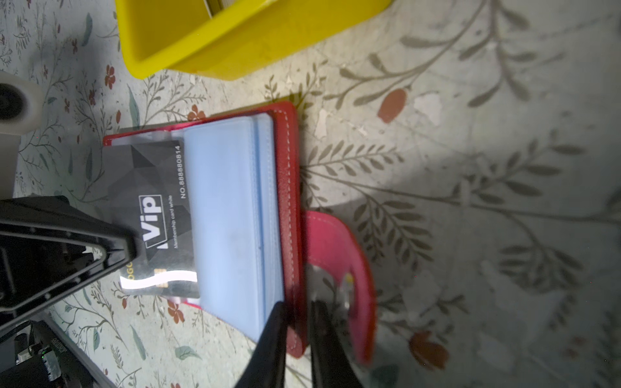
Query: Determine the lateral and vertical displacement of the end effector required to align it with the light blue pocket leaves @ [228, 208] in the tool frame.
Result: Left by 3.1 cm, up by 3.6 cm
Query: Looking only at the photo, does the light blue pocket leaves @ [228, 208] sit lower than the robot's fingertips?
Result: No
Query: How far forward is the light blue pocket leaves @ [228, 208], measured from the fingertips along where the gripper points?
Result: ~2.4 cm
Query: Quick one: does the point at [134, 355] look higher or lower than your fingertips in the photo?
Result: Lower
